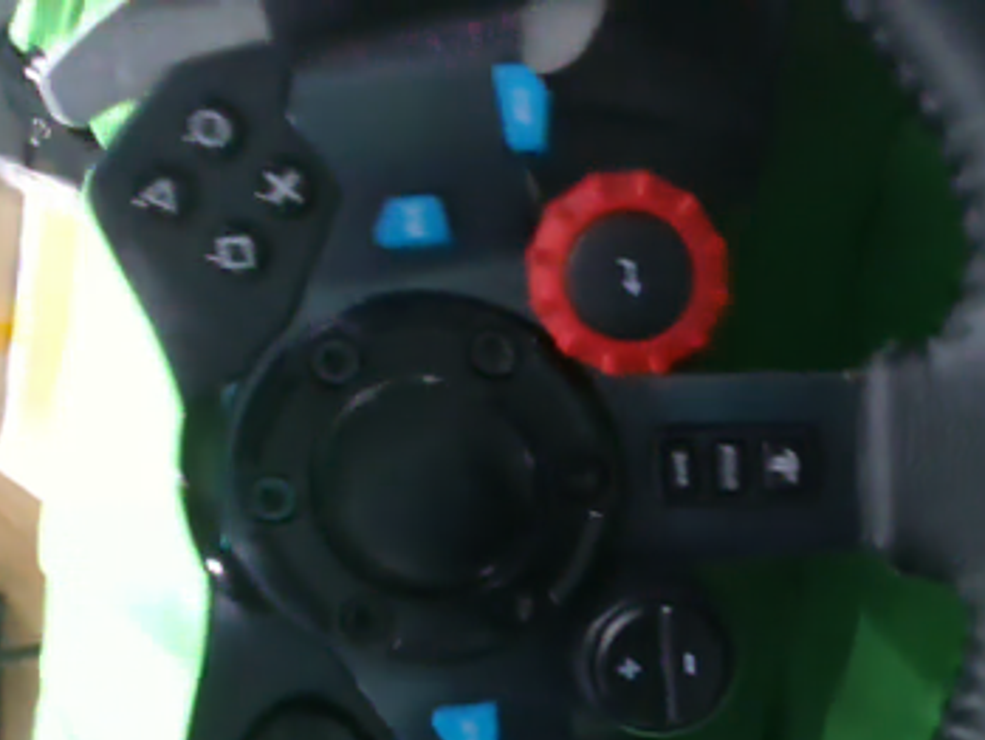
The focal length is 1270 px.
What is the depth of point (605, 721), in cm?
24.2
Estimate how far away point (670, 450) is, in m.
0.23
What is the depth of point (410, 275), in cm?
22.4
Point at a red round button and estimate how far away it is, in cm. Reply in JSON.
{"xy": [611, 199], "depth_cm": 21.8}
